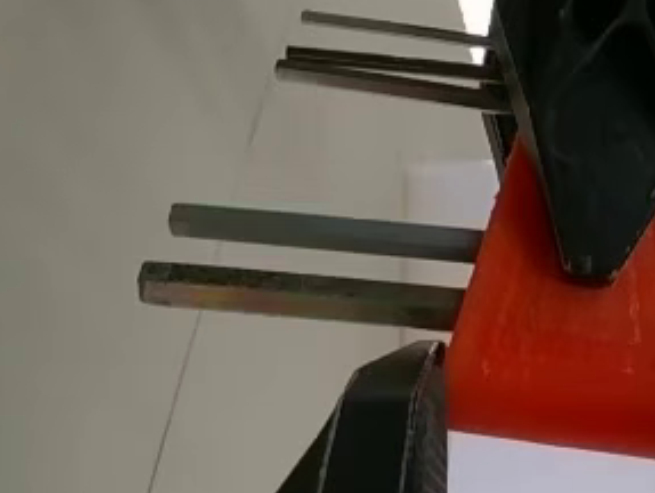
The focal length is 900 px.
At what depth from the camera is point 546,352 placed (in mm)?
94

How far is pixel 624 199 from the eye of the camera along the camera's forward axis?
9.7 centimetres

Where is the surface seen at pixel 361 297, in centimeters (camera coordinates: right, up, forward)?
(0.4, -0.6, 11.2)

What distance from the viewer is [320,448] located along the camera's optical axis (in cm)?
7.5

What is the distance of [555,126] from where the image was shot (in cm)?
9.7

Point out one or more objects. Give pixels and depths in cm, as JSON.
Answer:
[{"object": "red-orange holder", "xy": [589, 364], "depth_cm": 9.3}]

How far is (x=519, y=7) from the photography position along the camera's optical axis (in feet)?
0.322

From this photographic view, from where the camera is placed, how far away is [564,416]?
92mm

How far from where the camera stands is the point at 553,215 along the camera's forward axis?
9.8 cm

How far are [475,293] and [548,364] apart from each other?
1.2 centimetres

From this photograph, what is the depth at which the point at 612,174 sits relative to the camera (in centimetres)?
9.7

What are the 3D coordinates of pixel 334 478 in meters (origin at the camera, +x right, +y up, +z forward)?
(0.001, -0.018, 0.071)
